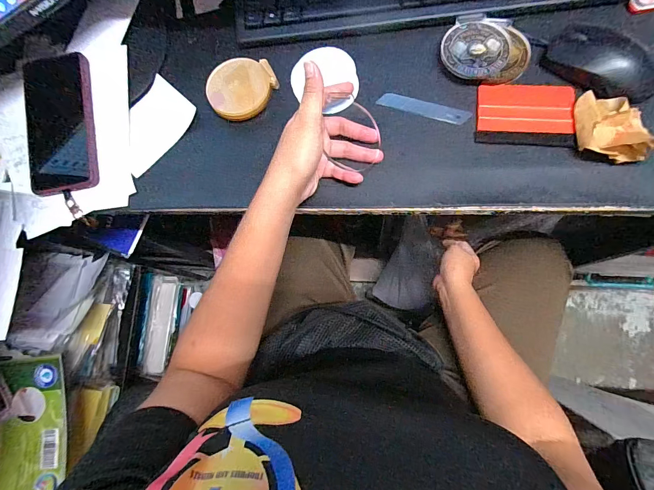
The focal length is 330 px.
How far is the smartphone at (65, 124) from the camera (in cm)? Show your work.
Opposite edges: (53, 56), (65, 191)
Real size parallel to the image plane: about 16.4 cm
Size in the image = sqrt((65 - 53)^2 + (191 - 56)^2) = 136 px
Depth = focal length * real size / size in the image = 330 * 16.4 / 136 = 39.8 cm
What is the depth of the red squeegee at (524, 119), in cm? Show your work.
Opposite edges: (476, 112), (573, 117)
Real size parallel to the image plane: about 10.5 cm
Size in the image = sqrt((573 - 476)^2 + (117 - 112)^2) = 97 px
Depth = focal length * real size / size in the image = 330 * 10.5 / 97 = 35.7 cm
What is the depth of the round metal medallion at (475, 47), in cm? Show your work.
Opposite edges: (440, 47), (510, 47)
Real size parallel to the image plane: about 7.9 cm
Size in the image = 510 - 440 = 70 px
Depth = focal length * real size / size in the image = 330 * 7.9 / 70 = 37.2 cm
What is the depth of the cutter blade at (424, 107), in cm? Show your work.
Opposite edges: (379, 98), (469, 120)
Real size parallel to the image plane: about 10.5 cm
Size in the image = sqrt((469 - 379)^2 + (120 - 98)^2) = 93 px
Depth = focal length * real size / size in the image = 330 * 10.5 / 93 = 37.3 cm
